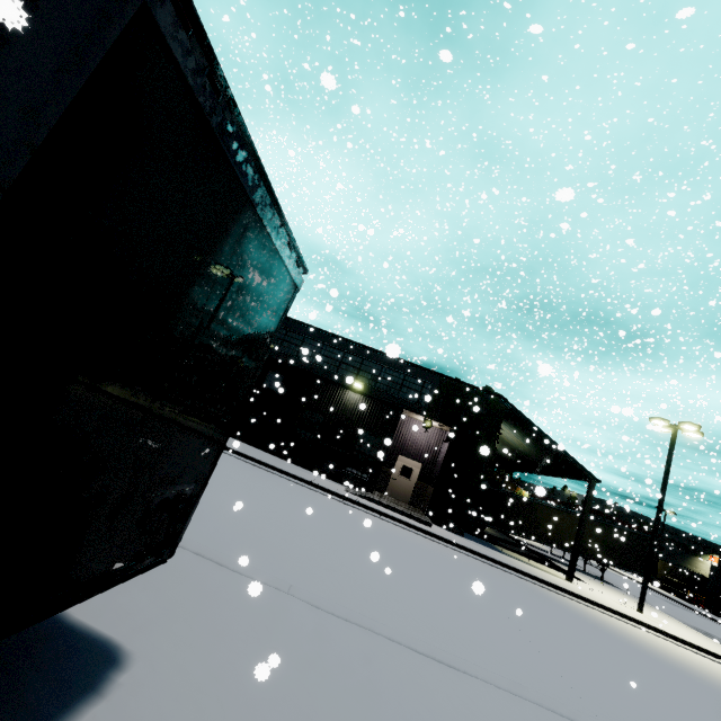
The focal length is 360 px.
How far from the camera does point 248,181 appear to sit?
7.43 feet

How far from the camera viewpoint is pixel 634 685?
650 centimetres

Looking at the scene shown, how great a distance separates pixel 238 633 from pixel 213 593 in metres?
0.77

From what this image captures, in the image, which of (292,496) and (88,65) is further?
(292,496)

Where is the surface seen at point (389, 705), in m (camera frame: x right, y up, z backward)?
(0.29, -3.54, -3.70)

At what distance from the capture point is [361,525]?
1302 centimetres

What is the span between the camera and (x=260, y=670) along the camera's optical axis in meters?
2.09

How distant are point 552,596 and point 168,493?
56.1 ft

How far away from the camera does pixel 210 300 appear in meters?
2.33

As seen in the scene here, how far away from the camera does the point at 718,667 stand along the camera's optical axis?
13883mm

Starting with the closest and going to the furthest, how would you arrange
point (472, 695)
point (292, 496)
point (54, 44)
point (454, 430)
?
point (54, 44)
point (472, 695)
point (292, 496)
point (454, 430)

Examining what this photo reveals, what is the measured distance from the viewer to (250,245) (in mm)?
2553

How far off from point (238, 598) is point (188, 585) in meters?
0.63

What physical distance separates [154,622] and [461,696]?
3680mm

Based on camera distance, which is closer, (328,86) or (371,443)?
(328,86)

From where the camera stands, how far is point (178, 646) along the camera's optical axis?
334 centimetres

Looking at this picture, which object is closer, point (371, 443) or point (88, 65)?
point (88, 65)

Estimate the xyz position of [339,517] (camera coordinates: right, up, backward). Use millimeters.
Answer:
(-743, -5606, -12859)

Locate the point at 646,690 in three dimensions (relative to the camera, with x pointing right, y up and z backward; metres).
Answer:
(6.44, -7.43, -8.13)

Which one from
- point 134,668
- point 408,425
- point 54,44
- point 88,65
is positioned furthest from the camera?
point 408,425

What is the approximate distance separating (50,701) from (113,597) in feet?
4.28

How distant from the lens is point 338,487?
60.5 feet

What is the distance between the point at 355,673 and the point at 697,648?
20.1 m
